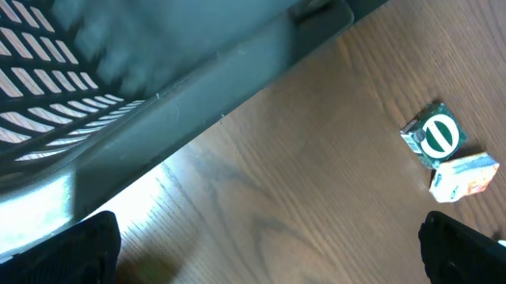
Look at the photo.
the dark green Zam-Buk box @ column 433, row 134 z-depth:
40 centimetres.
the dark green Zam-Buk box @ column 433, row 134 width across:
7 centimetres.
